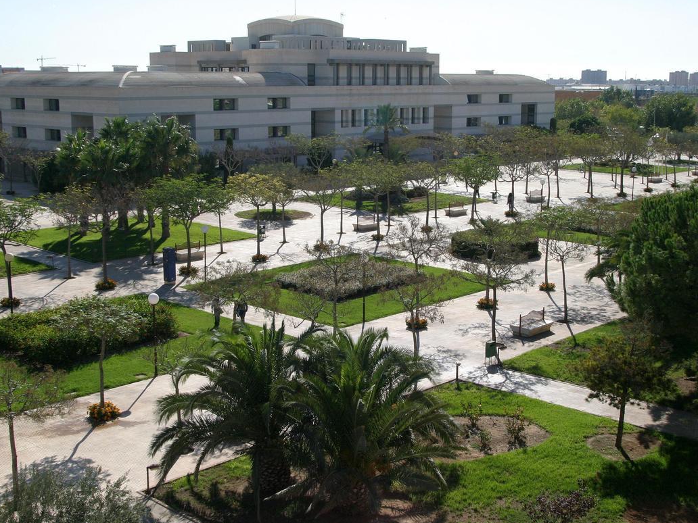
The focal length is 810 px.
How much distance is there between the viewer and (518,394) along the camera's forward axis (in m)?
23.8

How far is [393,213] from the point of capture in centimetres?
5444

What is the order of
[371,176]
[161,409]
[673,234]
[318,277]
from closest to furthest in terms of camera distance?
1. [161,409]
2. [673,234]
3. [318,277]
4. [371,176]

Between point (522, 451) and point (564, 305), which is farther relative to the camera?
point (564, 305)

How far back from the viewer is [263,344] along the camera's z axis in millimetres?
18117

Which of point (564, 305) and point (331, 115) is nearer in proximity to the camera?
point (564, 305)

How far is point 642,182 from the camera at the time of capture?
7089cm

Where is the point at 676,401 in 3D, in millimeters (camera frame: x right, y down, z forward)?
(9411, 4039, 23014)

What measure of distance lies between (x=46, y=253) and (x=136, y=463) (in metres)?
25.6

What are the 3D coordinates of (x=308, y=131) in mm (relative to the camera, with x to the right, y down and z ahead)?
(-3817, -12166, 75455)

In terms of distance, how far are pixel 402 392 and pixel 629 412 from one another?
28.8 ft

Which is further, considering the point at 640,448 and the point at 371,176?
the point at 371,176

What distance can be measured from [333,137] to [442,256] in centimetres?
3213

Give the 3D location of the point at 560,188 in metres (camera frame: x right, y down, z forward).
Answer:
(17.91, -6.16, 67.96)

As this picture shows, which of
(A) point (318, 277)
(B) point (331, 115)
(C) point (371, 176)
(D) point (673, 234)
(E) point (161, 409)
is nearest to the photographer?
(E) point (161, 409)

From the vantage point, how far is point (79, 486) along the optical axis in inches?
539

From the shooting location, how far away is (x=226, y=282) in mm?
28047

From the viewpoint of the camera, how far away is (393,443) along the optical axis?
16.9 metres

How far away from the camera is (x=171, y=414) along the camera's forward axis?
18311mm

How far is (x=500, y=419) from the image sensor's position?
2201cm

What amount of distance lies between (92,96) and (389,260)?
3536 cm

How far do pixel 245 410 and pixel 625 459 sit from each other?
9.30 metres

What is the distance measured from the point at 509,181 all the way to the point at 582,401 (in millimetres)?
43729
